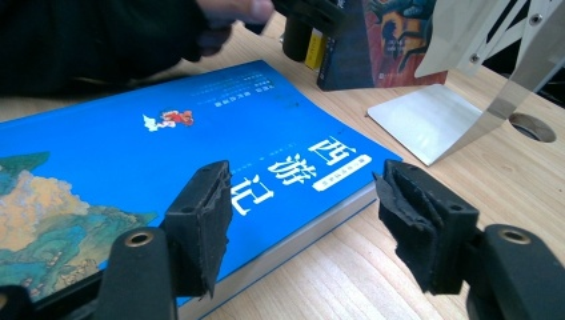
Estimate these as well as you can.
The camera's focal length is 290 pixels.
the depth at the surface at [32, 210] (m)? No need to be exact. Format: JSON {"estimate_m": 0.15}
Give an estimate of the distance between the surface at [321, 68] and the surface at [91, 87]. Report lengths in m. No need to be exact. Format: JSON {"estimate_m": 0.22}
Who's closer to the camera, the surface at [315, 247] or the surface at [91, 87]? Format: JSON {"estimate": "surface at [315, 247]"}
